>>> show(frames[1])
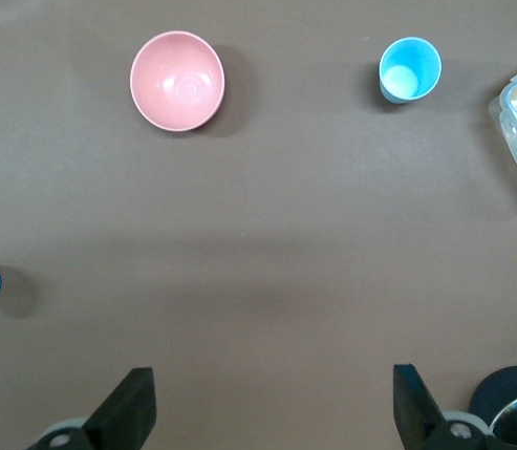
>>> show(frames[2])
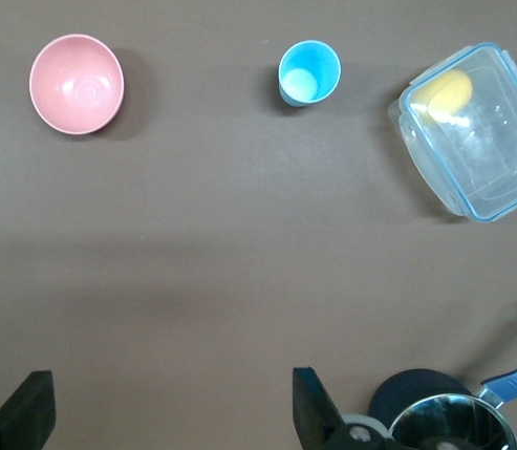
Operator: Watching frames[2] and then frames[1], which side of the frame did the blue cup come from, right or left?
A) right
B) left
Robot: B) left
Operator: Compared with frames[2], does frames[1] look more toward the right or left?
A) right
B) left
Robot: B) left
